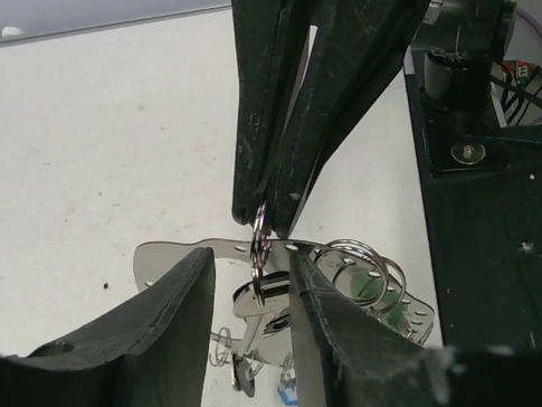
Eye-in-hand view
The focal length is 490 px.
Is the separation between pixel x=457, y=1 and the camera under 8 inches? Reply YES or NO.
NO
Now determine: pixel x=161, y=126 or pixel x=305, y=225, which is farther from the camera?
pixel x=161, y=126
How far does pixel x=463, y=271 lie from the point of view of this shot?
about 15.6 inches
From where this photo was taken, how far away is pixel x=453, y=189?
about 17.4 inches
